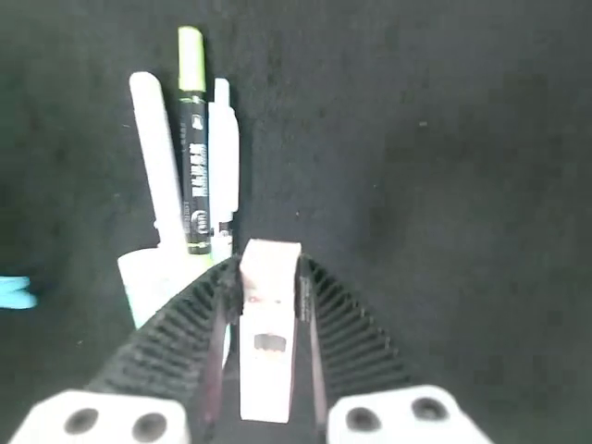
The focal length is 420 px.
- How far away from the viewer does the point at (x=351, y=396) sit?
A: 8.2 centimeters
B: 12.3 centimeters
C: 18.4 centimeters
D: 5.5 centimeters
- A: 8.2 centimeters
- Please tell me the depth of the point at (x=103, y=188) as seen from the camera.
A: 20.2 centimeters
B: 43.1 centimeters
C: 9.4 centimeters
D: 4.4 centimeters
- A: 20.2 centimeters
- In this picture, how far from the camera is the point at (x=101, y=280)?
A: 21.2 centimeters
B: 13.4 centimeters
- A: 21.2 centimeters
